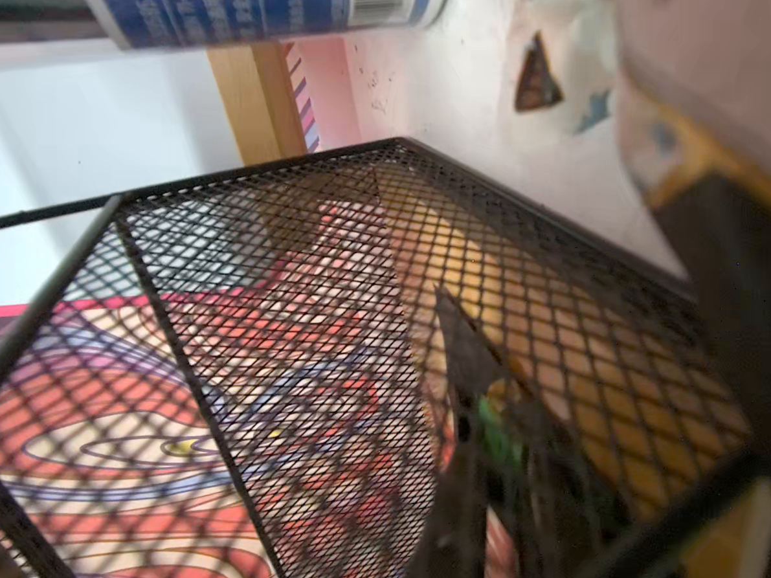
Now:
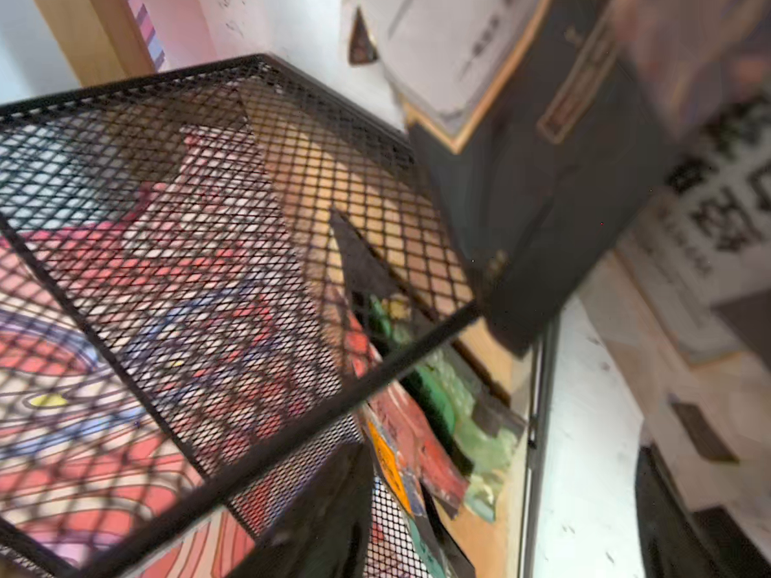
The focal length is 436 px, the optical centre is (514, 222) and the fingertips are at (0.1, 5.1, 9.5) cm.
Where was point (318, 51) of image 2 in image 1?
[459, 123]
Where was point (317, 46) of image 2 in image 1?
[459, 118]
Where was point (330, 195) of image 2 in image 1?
[448, 272]
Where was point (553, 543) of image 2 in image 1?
out of view
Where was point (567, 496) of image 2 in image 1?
out of view
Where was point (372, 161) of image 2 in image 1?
[506, 239]
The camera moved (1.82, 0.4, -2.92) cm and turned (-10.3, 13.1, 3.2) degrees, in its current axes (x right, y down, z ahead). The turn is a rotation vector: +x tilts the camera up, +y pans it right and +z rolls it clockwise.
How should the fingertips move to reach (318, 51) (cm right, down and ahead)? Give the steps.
Match in image 1: (459, 123)
Lens distortion: small, but non-square pixels can throw off triangulation
Depth ~ 14.6 cm
Right of the camera ~ -6.6 cm
Down from the camera ~ -5.3 cm
From the fingertips = (right, down, depth) - fingertips = (-6.6, -5.3, 14.6) - (0.1, 5.1, 9.5) = (-6.7, -10.4, 5.1) cm
Would the fingertips close on that exact spot? no
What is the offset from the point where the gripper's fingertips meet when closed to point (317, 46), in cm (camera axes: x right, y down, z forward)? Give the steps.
Match in image 1: (459, 118)
Lens distortion: small, but non-square pixels can throw off triangulation
Depth ~ 14.5 cm
Right of the camera ~ -6.5 cm
Down from the camera ~ -5.4 cm
From the fingertips = (right, down, depth) - fingertips = (-6.5, -5.4, 14.5) - (0.1, 5.1, 9.5) = (-6.6, -10.5, 5.0) cm
Would the fingertips close on that exact spot? no
